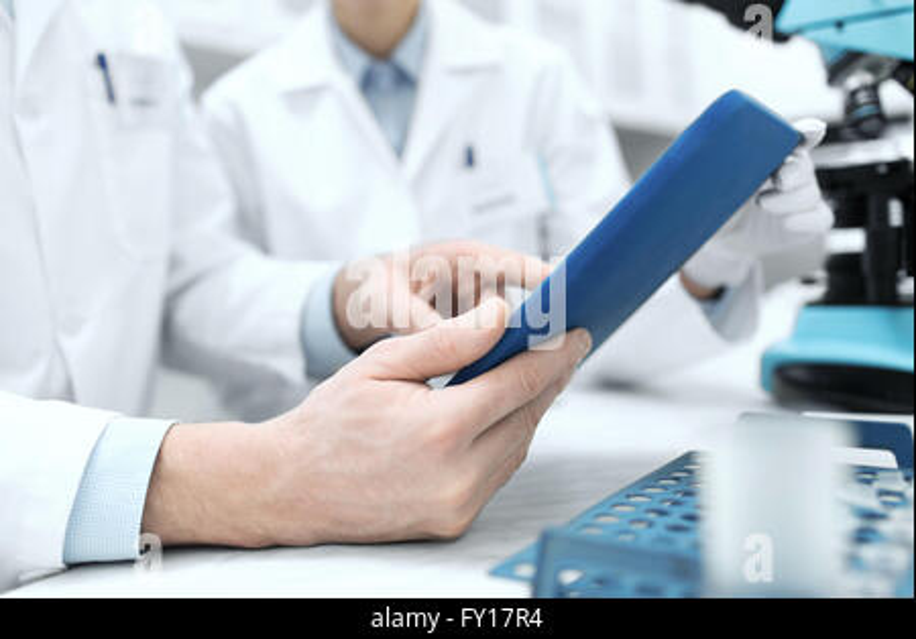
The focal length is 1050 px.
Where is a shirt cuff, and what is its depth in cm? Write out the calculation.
Location: (115, 493)
Endpoints: (88, 562), (141, 420)
Apparent span = sqrt((141 - 88)^2 + (562 - 420)^2) = 152 px
Actual span: about 7.8 cm
Distance from the camera = focal length * actual span / apparent span = 1050 * 7.8 / 152 = 53.9 cm
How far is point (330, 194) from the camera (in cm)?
114.1
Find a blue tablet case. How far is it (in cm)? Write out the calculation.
Location: (654, 226)
Endpoints: (454, 381), (776, 117)
Apparent span = sqrt((776 - 454)^2 + (381 - 117)^2) = 416 px
Actual span: about 19.0 cm
Distance from the camera = focal length * actual span / apparent span = 1050 * 19.0 / 416 = 48.0 cm
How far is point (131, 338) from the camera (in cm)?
86.8
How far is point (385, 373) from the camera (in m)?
0.538
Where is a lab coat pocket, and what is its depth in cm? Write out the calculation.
Location: (139, 151)
Endpoints: (137, 57), (141, 259)
Apparent span = sqrt((141 - 137)^2 + (259 - 57)^2) = 202 px
Actual span: about 16.9 cm
Distance from the camera = focal length * actual span / apparent span = 1050 * 16.9 / 202 = 87.8 cm
